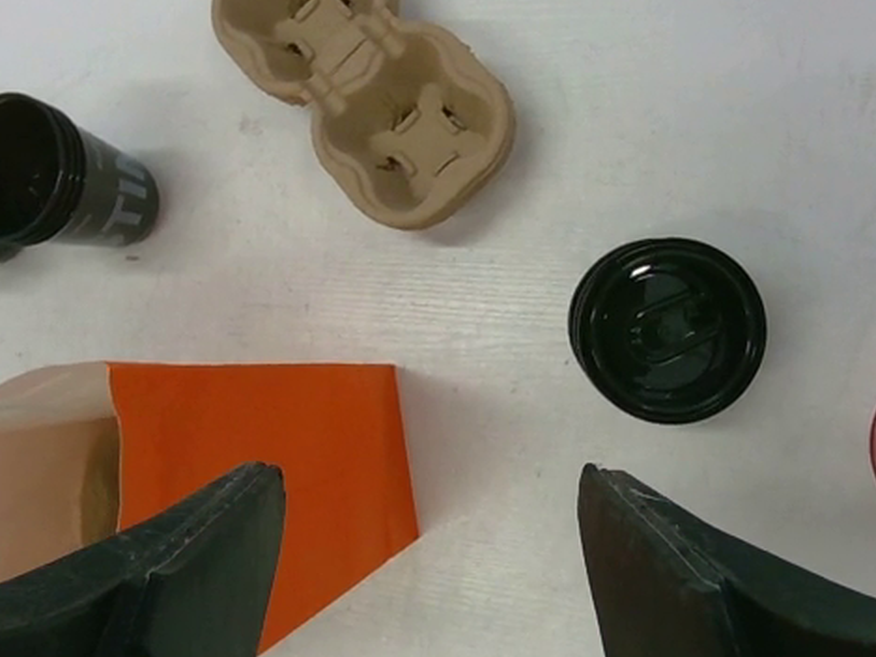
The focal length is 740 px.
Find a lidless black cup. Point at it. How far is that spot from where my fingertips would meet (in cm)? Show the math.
Where the fingertips would meet: pixel (417, 431), depth ~ 14.9 cm
Lidless black cup: pixel (34, 181), depth ~ 44.7 cm
Ahead = object depth - fingertip depth = 44.7 - 14.9 = 29.8 cm
Right of the fingertips ~ -24.0 cm
Down from the fingertips ~ -11.5 cm
Total distance = sqrt(ahead**2 + right**2 + down**2) = sqrt(29.8**2 + (-24.0)**2 + (-11.5)**2) = 40.0 cm
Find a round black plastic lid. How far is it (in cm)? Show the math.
Position in the image: (665, 321)
Edge pixels: (570, 331), (766, 331)
Size in pixels = 766 - 570 = 196 px
Physical size ~ 9.3 cm
Depth = focal length * physical size / size in pixels = 740 * 9.3 / 196 = 35.1 cm
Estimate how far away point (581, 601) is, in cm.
43.5
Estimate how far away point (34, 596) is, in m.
0.071
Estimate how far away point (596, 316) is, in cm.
36.7
